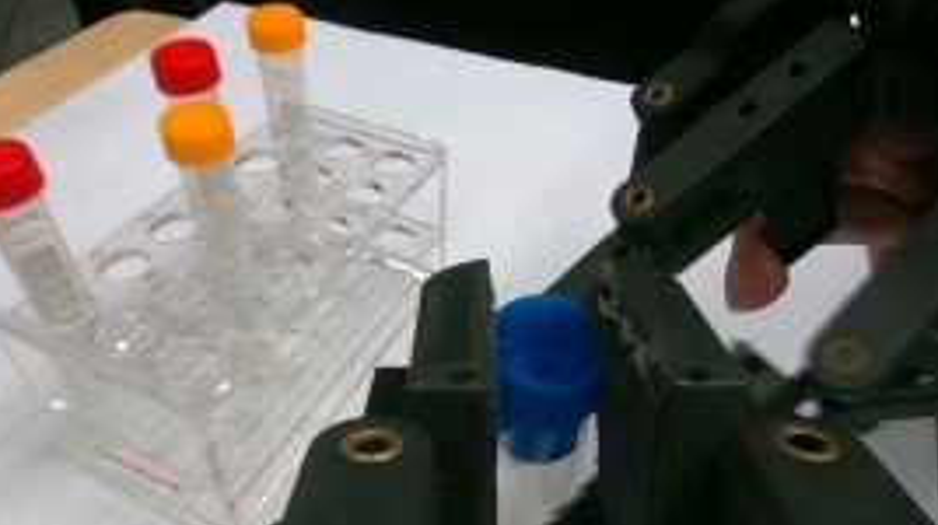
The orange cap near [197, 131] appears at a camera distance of 22 centimeters.
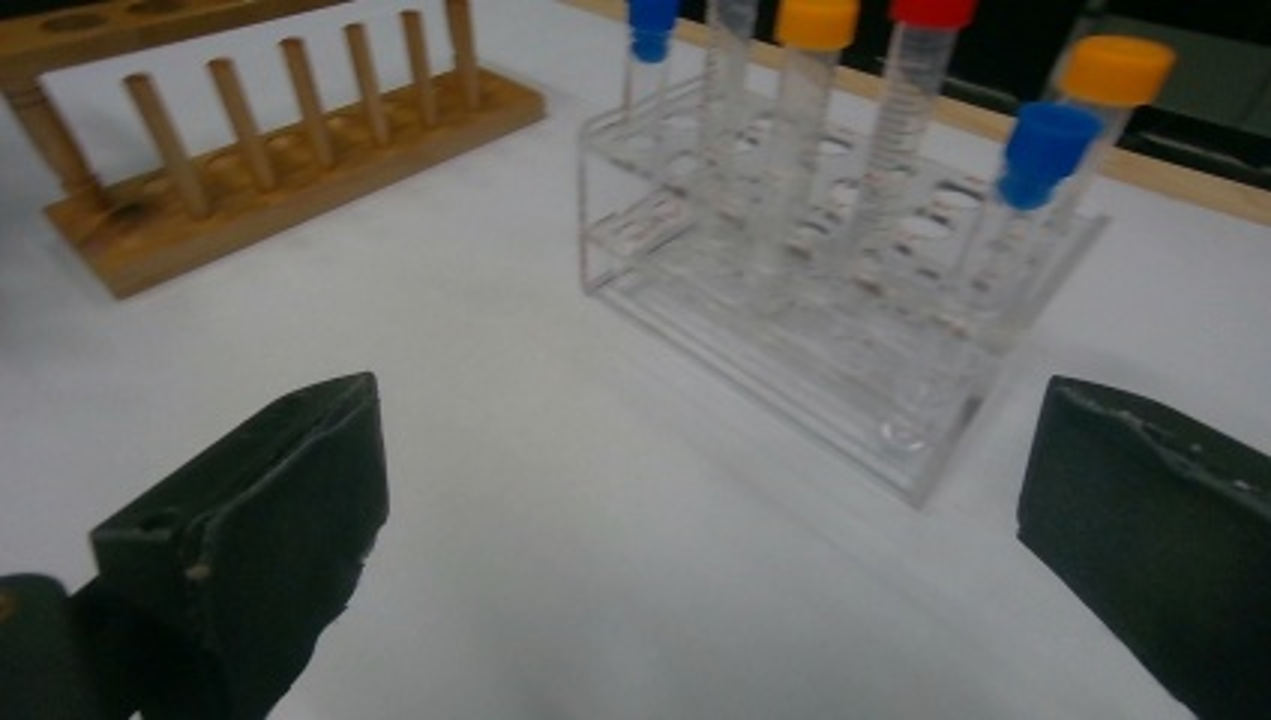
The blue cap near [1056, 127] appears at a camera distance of 14 centimeters.
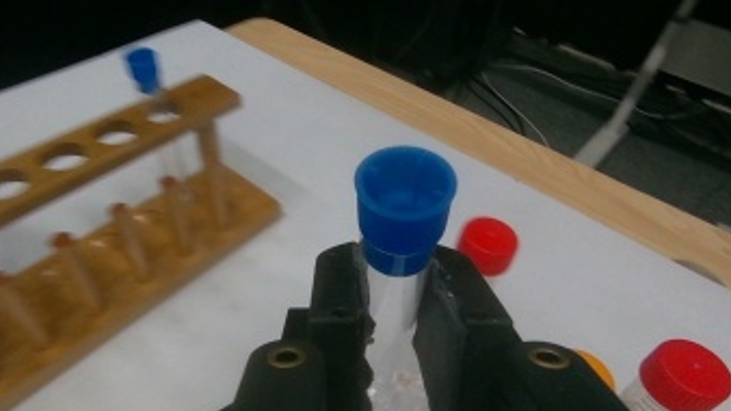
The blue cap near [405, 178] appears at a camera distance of 7 centimeters.
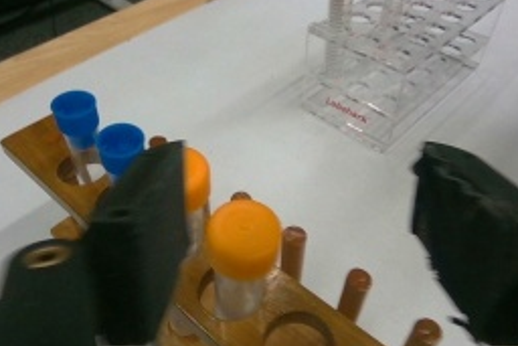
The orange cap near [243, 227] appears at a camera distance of 12 centimeters.
